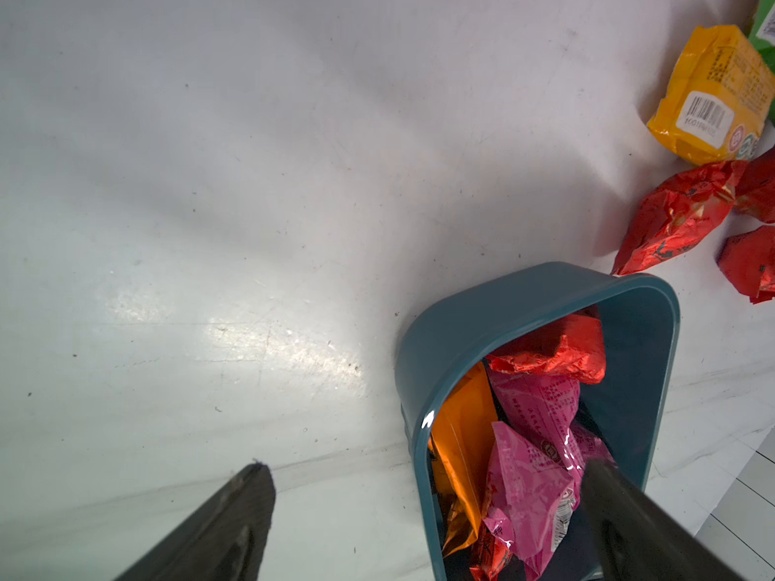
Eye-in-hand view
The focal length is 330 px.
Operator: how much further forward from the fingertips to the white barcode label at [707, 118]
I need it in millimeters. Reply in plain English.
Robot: Looking down the gripper's axis, the fingertips are behind the white barcode label at [707, 118] by 144 millimeters.
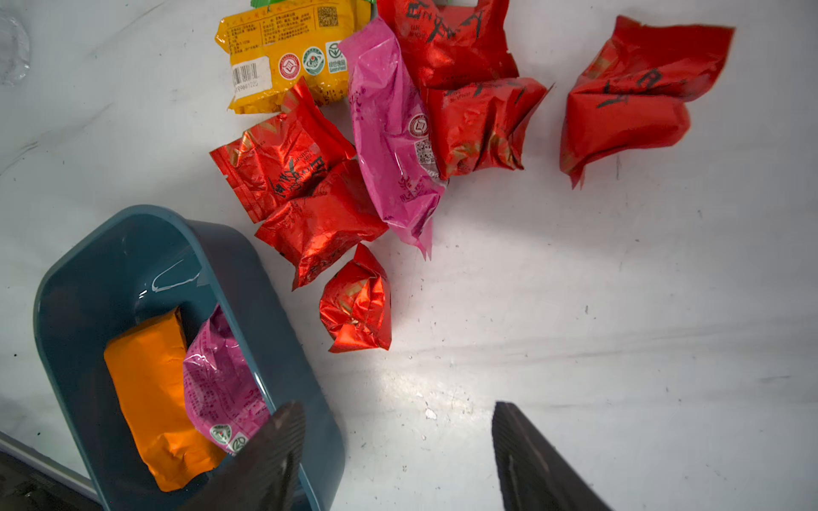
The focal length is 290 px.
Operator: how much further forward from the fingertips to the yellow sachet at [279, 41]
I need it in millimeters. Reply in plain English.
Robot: Looking down the gripper's axis, the fingertips are behind the yellow sachet at [279, 41] by 164 millimeters.
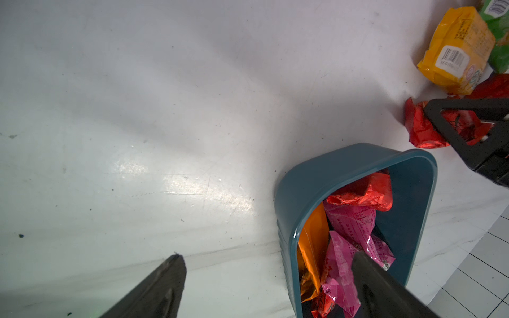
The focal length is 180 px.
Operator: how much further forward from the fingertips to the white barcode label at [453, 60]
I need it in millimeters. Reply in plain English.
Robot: Looking down the gripper's axis, the fingertips are behind the white barcode label at [453, 60] by 133 millimeters.
